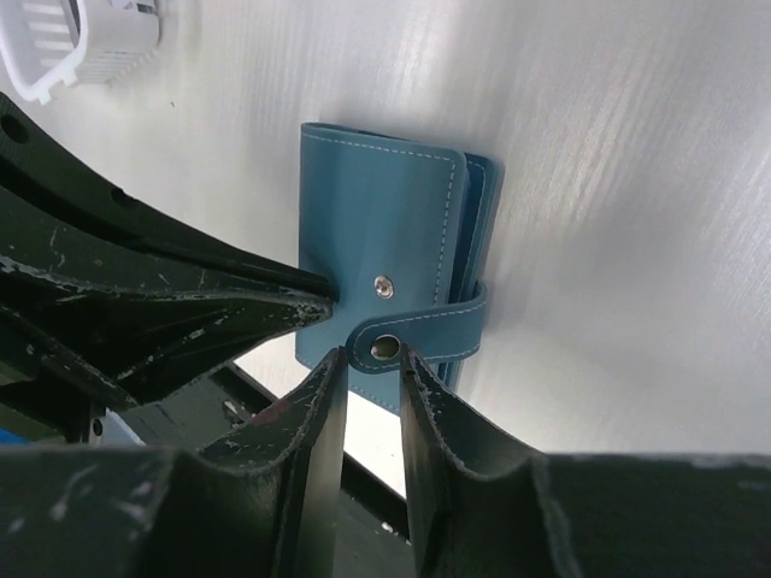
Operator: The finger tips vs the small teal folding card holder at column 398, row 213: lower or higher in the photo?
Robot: The finger tips are lower in the photo.
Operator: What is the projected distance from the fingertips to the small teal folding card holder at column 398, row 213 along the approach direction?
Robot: 4.1 centimetres in the pointing direction.
